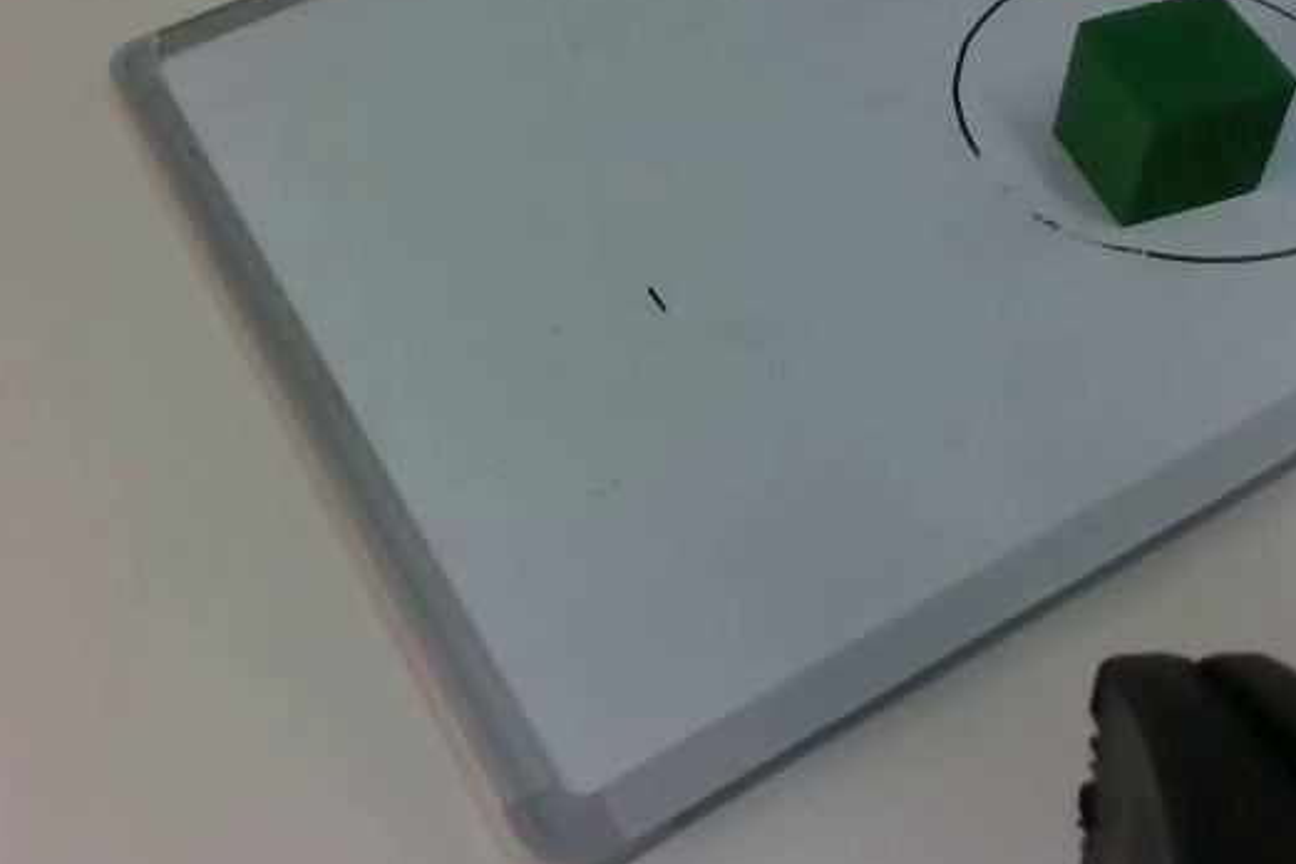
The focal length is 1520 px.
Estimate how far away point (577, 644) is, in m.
0.432
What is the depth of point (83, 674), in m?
0.444
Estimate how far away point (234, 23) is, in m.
0.631
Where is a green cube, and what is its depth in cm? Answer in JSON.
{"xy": [1178, 95], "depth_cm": 47.6}
